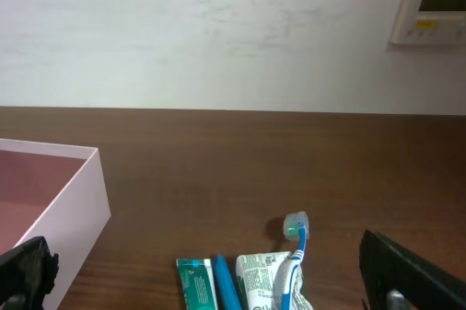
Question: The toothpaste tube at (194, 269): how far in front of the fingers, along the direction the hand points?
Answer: 13.1 cm

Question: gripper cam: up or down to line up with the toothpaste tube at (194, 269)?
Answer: down

